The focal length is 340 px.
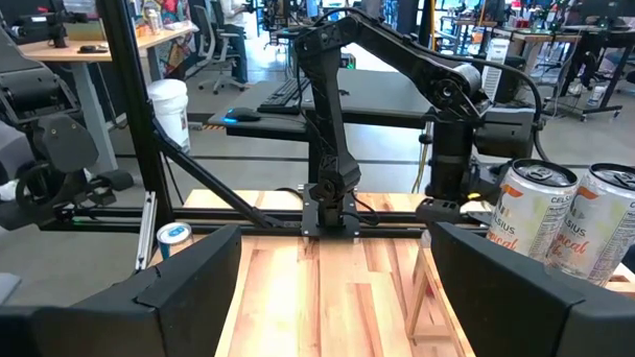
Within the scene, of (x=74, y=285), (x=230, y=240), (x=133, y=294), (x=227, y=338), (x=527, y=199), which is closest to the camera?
(x=133, y=294)

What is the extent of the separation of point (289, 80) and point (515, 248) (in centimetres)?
133.6

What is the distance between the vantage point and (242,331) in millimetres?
528

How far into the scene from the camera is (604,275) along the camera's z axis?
13.83 inches

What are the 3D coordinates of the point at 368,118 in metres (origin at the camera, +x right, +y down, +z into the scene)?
(0.162, -0.193, 1.089)

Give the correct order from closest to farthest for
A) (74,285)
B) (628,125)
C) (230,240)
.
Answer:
1. (230,240)
2. (74,285)
3. (628,125)

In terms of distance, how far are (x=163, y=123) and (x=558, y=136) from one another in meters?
3.954

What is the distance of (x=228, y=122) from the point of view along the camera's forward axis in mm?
1173

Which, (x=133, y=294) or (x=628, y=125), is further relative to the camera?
(x=628, y=125)

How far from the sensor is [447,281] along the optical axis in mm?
98

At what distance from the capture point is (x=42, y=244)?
75.33 inches

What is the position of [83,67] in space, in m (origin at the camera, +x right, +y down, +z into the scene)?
(-1.487, -0.706, 2.067)

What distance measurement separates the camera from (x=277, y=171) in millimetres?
2805

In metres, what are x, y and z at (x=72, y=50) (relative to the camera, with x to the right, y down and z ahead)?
(-1.517, -0.792, 2.014)

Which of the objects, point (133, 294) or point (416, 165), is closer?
point (133, 294)

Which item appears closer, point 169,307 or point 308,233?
point 169,307

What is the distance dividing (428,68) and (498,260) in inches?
17.62

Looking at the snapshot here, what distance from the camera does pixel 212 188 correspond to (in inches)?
26.73

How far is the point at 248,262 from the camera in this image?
0.664 metres

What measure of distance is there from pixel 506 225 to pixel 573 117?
4962 millimetres

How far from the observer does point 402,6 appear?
1057 mm

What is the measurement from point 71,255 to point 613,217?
7.577 ft

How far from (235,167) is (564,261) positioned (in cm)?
268.2
